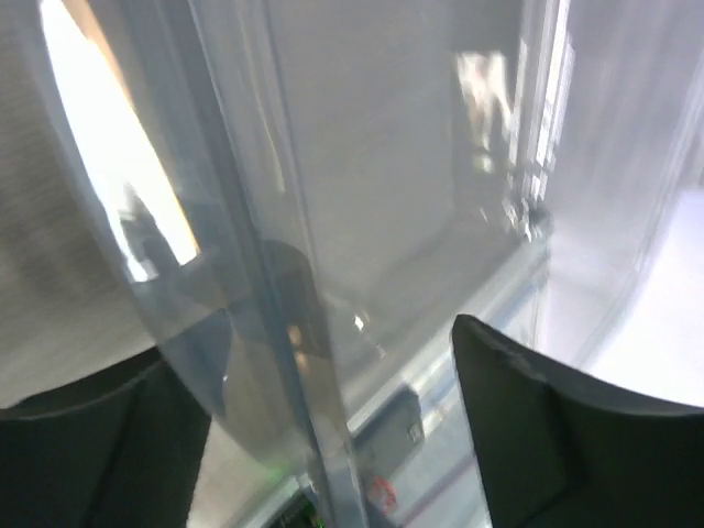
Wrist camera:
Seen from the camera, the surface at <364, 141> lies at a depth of 18.9 cm.
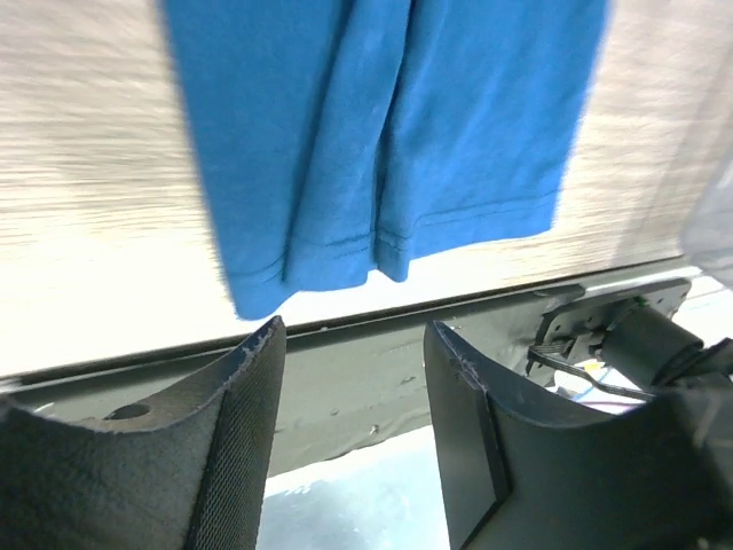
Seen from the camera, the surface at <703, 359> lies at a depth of 33.1 cm.
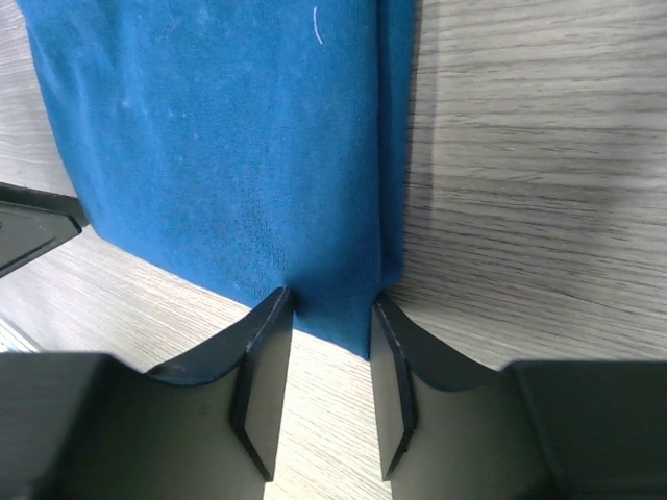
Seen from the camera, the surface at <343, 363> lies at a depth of 17.9 cm.
